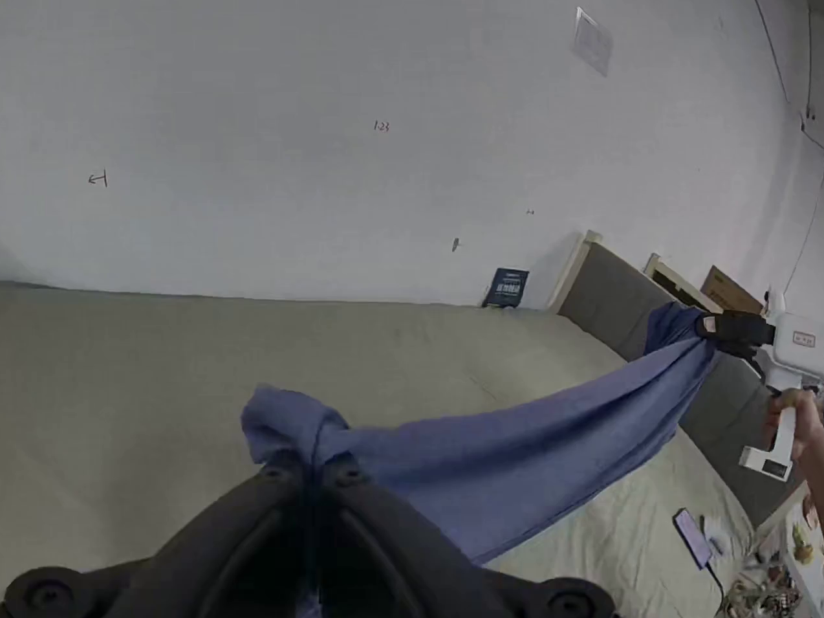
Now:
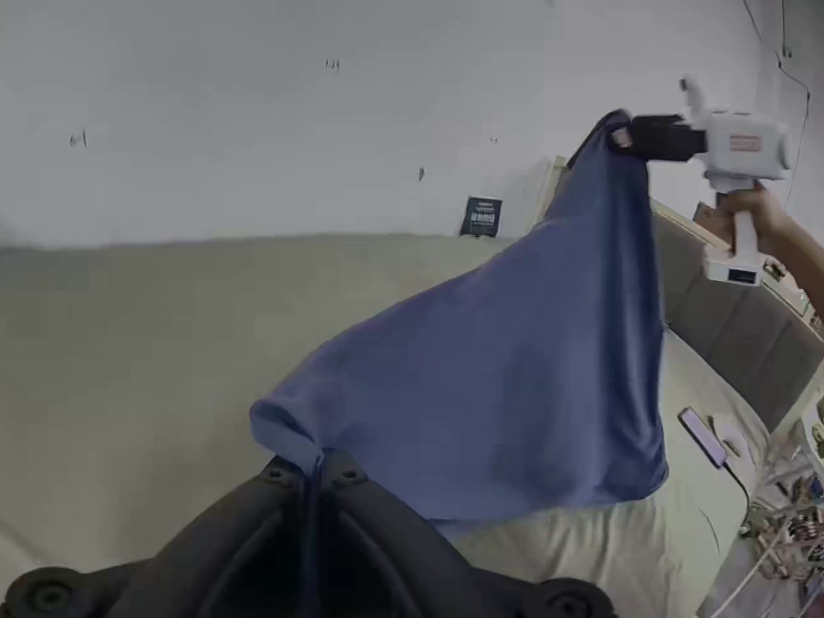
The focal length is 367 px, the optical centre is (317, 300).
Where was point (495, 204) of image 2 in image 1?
[522, 275]
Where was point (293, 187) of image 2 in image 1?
[325, 250]
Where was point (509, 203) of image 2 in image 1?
[536, 273]
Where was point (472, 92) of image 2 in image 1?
[517, 162]
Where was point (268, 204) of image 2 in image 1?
[297, 265]
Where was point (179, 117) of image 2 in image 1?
[212, 165]
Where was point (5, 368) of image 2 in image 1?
[17, 450]
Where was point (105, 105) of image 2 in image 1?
[130, 143]
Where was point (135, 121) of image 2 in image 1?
[163, 165]
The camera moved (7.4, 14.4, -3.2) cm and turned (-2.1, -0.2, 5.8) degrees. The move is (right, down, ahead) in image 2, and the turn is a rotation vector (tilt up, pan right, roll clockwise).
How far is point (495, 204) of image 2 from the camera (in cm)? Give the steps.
Same point in image 1: (522, 275)
Lens distortion: too large to triangulate
Depth by eye ≈ 122.8 cm
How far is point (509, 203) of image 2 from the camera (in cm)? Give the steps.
Same point in image 1: (536, 273)
Lens distortion: too large to triangulate
Depth by eye ≈ 124.5 cm
